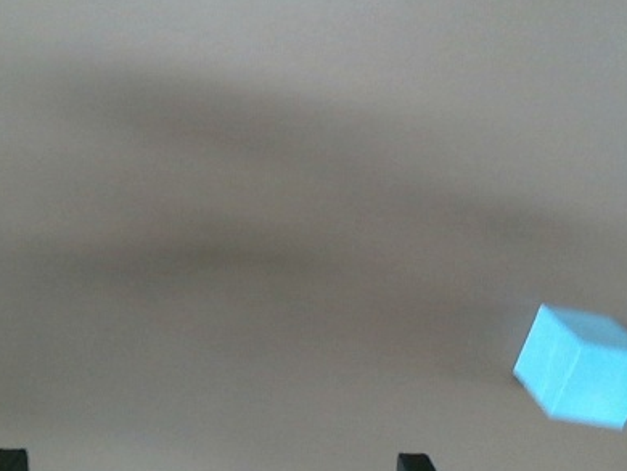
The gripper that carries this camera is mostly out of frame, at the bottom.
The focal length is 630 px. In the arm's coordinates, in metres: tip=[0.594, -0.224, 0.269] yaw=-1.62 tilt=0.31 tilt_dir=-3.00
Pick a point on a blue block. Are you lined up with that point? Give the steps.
Blue block: pixel (582, 367)
Going straight down, the gripper lands at: (212, 162)
Gap right in the picture ≈ 0.255 m
Gap up in the picture ≈ -0.141 m
Picture right, in the arm's axes = (cos(yaw), sin(yaw)) = (cos(-1.62), sin(-1.62)) = (-0.049, -0.999)
Picture up, in the arm's axes = (-sin(yaw), cos(yaw)) = (0.999, -0.049)
Move = gap right · picture right + gap up · picture up = 0.255 · (-0.049, -0.999) + (-0.141) · (0.999, -0.049) = (-0.153, -0.248) m
Goal = tip + move = (0.594, -0.224) + (-0.153, -0.248) = (0.441, -0.472) m
Length of the move = √((-0.153)² + (-0.248)²) = 0.291 m
Lined up (within 0.02 m)? 0.291 ≥ 0.02, so no
